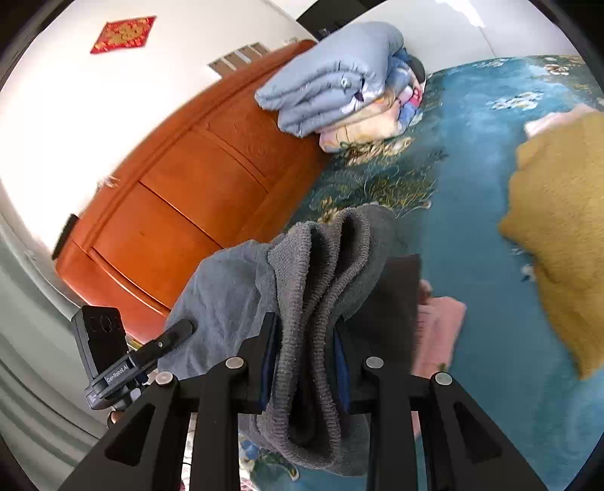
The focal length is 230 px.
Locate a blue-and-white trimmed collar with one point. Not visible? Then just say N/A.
N/A
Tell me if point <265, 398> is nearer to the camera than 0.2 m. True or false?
true
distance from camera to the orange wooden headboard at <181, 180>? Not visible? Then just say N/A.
0.654 m from the camera.
